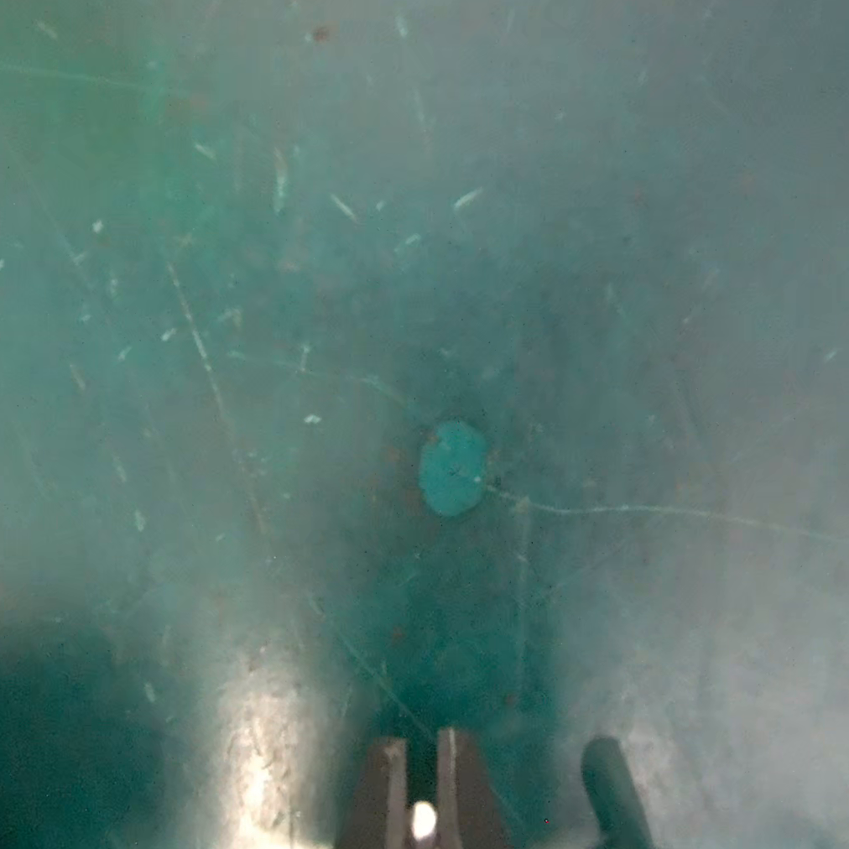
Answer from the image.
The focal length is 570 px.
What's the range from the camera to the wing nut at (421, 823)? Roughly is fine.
Around 8 cm.

